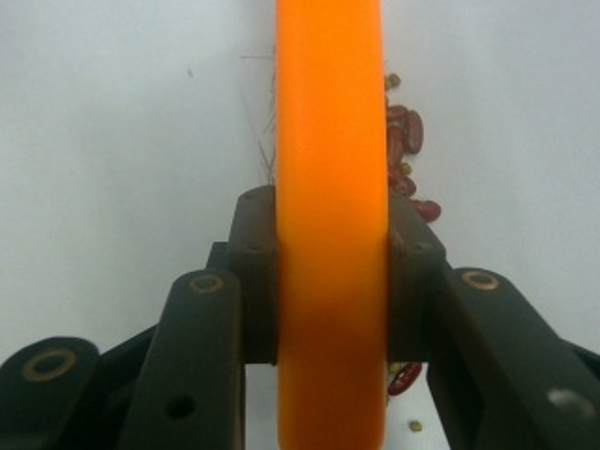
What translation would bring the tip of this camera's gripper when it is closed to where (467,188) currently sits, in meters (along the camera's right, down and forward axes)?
(0.058, -0.020, 0.043)

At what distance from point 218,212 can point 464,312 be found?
0.369 feet

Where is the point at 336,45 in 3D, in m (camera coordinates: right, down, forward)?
(0.007, -0.036, 0.082)

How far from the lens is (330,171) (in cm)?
8.1

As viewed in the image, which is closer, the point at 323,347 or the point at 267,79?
the point at 323,347

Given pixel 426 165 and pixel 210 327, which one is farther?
pixel 426 165

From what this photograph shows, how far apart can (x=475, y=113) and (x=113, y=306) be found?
0.525ft

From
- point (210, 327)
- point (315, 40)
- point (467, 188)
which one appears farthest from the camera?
point (467, 188)

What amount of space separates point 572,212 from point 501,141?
0.122 ft

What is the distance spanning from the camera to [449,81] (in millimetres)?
159

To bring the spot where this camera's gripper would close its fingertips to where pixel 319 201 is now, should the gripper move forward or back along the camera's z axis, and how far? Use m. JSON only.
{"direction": "back", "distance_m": 0.032}

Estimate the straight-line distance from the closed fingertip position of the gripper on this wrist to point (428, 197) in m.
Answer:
0.063

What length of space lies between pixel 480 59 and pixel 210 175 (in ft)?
0.376

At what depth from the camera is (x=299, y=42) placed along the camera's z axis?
0.082 metres

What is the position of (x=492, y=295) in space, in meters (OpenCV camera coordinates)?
(0.032, 0.012, 0.070)

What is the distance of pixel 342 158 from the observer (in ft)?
0.266

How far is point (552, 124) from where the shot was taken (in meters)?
0.157

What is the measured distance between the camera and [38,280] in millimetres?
161

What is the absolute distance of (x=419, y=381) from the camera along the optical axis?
15.2 centimetres

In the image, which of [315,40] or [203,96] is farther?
[203,96]

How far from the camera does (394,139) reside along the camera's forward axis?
0.155m

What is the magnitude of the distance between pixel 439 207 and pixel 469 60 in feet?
0.194

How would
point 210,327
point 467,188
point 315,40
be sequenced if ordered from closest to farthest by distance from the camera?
point 210,327, point 315,40, point 467,188

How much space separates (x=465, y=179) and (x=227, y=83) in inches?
3.95

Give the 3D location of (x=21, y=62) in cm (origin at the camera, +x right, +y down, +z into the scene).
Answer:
(-11.8, -6.9, 16.8)

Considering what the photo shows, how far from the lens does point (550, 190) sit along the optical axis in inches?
6.10

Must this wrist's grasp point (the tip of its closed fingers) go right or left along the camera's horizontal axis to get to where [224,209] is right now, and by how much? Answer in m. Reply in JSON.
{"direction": "left", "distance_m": 0.035}
